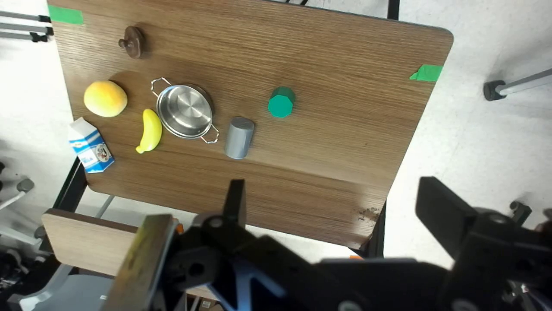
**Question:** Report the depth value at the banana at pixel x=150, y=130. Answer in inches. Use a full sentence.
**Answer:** From the lens, the banana at pixel x=150, y=130 is about 22.8 inches away.

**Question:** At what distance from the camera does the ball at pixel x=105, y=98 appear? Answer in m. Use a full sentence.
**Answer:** The ball at pixel x=105, y=98 lies at roughly 0.543 metres from the camera.

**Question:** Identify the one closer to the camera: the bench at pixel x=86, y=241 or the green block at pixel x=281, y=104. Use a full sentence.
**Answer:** In this photo, of the bench at pixel x=86, y=241 and the green block at pixel x=281, y=104, the one closer to the camera is the green block.

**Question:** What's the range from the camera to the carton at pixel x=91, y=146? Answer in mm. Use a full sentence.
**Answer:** The range from the camera to the carton at pixel x=91, y=146 is 610 millimetres.

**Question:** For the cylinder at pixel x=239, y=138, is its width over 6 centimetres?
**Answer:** no

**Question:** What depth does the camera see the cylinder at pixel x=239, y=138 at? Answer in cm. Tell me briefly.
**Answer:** The cylinder at pixel x=239, y=138 sits 52.6 centimetres from the camera.

